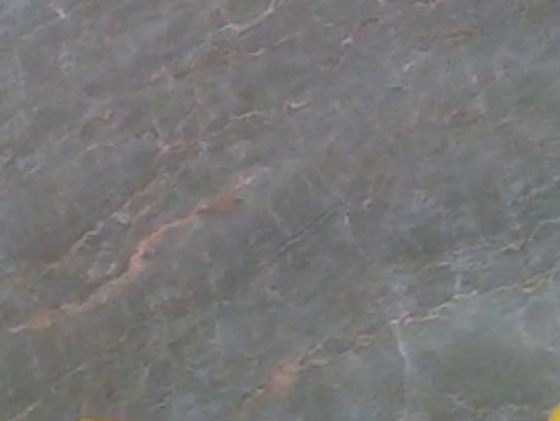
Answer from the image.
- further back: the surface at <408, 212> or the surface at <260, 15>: surface at <260, 15>
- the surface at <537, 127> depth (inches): 15.2
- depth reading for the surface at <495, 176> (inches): 15.3
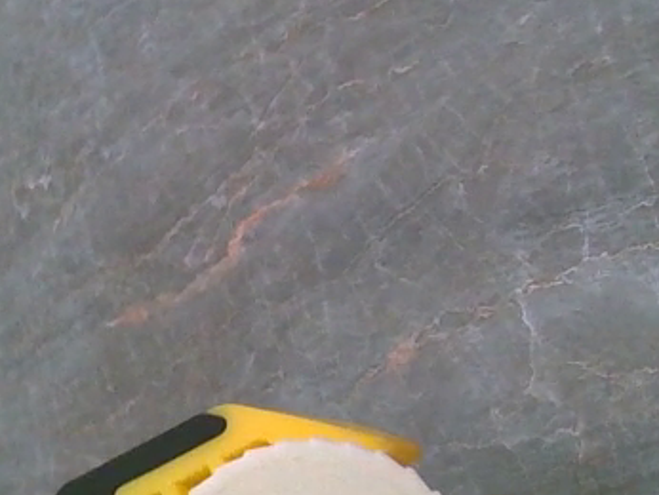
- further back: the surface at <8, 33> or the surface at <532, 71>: surface at <8, 33>
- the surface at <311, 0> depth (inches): 16.1
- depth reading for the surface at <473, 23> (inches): 14.1
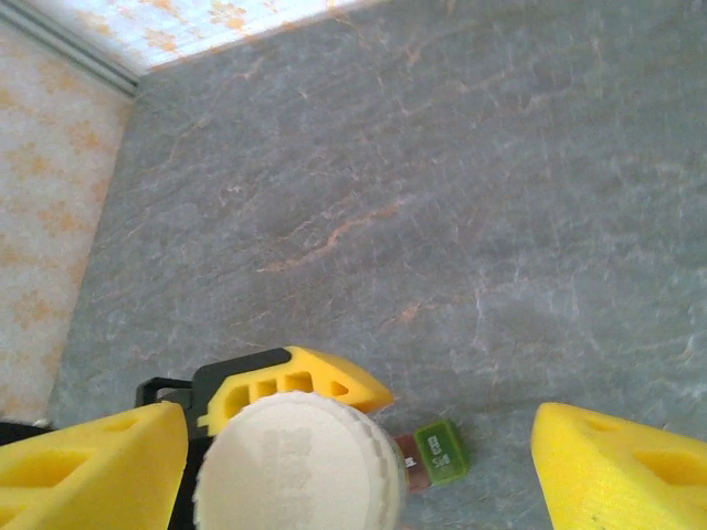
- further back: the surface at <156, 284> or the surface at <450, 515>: surface at <156, 284>
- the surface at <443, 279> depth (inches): 14.3
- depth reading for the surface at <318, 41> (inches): 20.3
